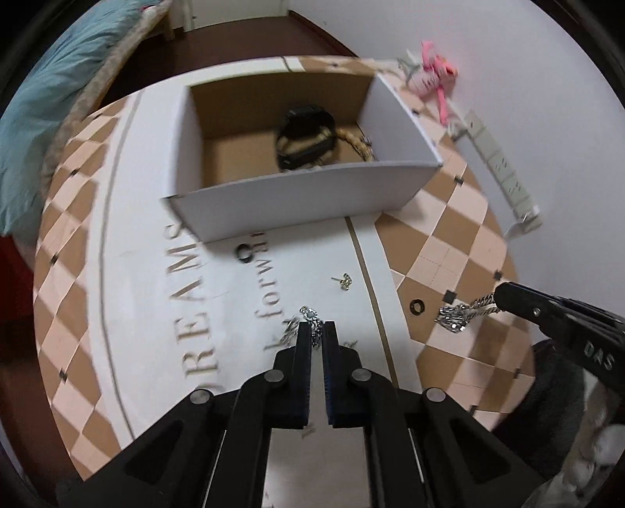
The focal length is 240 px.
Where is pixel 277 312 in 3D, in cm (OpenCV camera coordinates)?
(-2.6, 3.3, 16.7)

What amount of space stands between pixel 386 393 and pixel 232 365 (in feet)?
0.40

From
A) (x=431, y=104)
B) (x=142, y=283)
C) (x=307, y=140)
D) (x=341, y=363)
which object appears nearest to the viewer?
(x=341, y=363)

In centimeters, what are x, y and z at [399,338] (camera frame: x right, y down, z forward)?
(6.8, 5.7, 17.4)

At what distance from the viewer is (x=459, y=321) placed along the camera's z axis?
7.19 inches

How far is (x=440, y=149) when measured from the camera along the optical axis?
245 millimetres

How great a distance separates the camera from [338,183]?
0.14 m

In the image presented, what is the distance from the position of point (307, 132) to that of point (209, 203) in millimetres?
138

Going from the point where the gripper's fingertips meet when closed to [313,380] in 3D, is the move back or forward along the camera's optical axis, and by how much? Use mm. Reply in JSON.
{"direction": "forward", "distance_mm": 28}

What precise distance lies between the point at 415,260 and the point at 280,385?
0.17 metres

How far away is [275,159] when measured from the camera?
0.612ft

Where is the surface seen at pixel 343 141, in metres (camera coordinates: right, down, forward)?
(0.031, -0.127, 0.220)

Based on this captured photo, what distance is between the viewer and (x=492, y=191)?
0.62 meters

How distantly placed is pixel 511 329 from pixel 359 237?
20.5cm

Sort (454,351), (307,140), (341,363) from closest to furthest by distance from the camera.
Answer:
(341,363) → (454,351) → (307,140)

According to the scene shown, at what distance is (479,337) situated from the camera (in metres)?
0.18

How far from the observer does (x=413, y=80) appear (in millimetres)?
585

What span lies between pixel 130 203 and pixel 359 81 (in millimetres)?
244

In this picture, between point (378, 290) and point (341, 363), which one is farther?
point (378, 290)

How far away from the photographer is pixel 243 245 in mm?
175

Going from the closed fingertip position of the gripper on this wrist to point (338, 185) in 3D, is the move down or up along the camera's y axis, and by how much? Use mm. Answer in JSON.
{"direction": "up", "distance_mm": 85}

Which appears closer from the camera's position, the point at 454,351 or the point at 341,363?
the point at 341,363

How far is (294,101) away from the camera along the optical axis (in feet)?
0.61

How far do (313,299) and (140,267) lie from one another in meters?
0.14

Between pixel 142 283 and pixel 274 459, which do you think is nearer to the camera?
pixel 274 459

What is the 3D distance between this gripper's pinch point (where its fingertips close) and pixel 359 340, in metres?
0.06

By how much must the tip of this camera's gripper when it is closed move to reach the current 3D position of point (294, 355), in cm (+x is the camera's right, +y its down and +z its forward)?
(-0.7, 0.1, -4.1)
